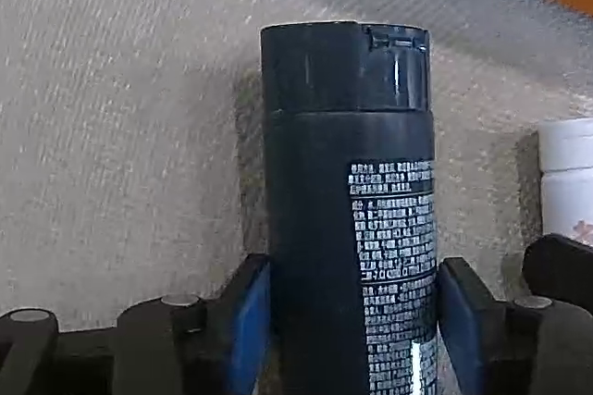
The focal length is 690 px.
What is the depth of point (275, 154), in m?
0.130
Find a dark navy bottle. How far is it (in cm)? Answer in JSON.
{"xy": [351, 195], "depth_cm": 12.6}
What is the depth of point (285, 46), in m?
0.129
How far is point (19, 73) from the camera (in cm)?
14.2
